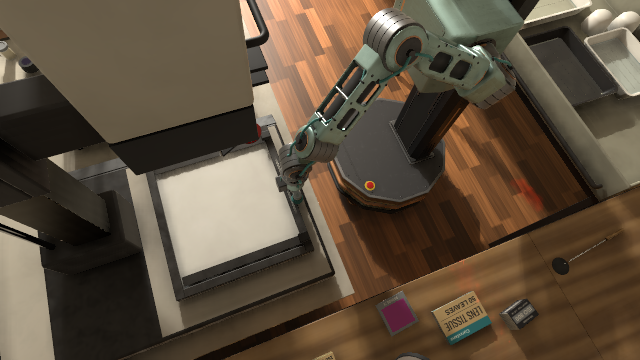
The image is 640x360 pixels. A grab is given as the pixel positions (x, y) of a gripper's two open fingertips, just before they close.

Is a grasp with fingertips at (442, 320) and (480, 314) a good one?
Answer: No

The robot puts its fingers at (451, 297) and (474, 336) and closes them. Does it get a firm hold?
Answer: Yes

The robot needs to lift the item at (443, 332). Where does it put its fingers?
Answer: [[451, 298], [472, 337]]

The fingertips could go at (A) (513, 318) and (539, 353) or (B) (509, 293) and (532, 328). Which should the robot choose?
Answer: B

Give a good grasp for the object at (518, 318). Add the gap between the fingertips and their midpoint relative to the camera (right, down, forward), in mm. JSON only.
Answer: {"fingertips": [[506, 301], [526, 327]], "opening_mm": 64, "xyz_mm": [440, 301, 838]}

